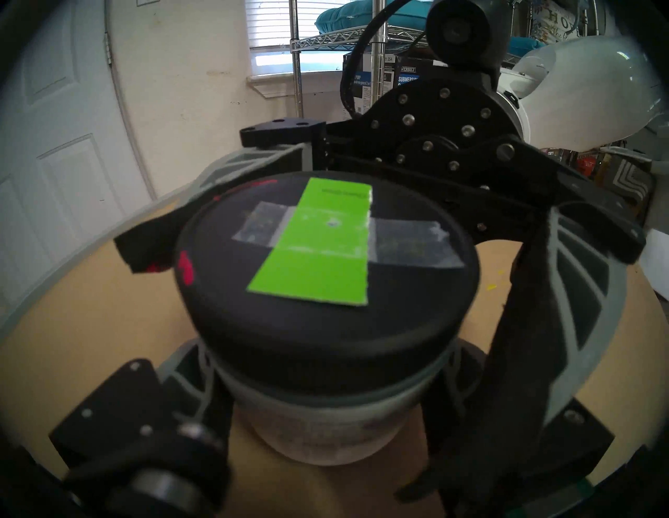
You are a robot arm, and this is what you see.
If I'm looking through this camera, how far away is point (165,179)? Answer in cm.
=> 79.7cm
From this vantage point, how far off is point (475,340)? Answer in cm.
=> 12.4cm
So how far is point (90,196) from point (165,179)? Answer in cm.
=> 27.1cm
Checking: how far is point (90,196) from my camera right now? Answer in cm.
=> 71.8cm
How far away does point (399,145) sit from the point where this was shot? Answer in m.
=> 0.113m
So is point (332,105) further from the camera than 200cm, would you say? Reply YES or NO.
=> NO
